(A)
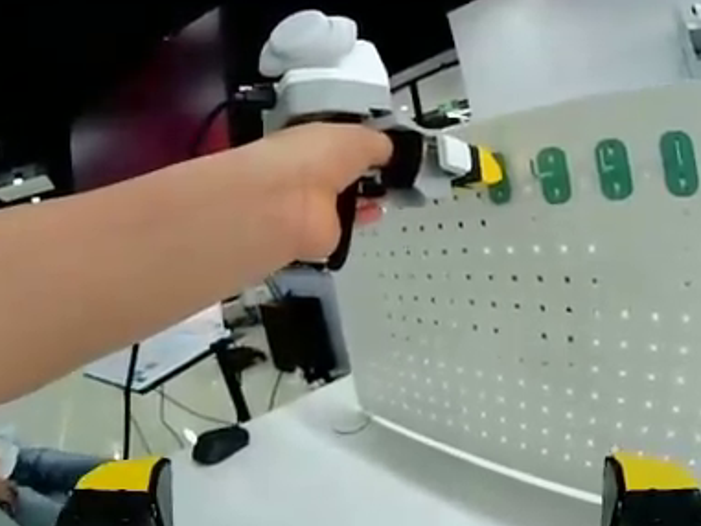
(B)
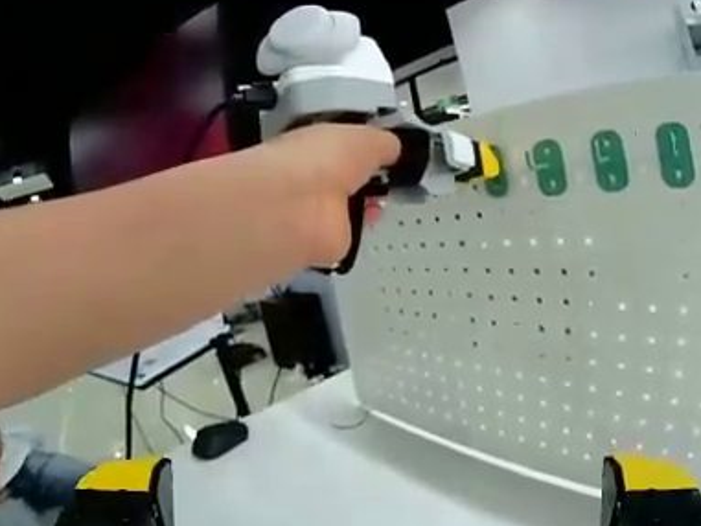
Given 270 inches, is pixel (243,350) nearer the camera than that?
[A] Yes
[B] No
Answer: [A]
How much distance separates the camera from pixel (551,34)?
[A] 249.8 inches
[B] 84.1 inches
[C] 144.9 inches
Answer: [B]
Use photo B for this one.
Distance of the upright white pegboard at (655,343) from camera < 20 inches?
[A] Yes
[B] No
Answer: [A]
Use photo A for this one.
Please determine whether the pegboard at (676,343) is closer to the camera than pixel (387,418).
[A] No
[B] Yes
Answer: [B]
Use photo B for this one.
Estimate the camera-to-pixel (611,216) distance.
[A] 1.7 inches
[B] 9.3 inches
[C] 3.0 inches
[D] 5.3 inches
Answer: [B]
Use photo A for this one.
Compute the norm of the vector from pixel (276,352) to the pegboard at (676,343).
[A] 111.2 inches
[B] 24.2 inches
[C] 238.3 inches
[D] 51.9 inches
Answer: [A]
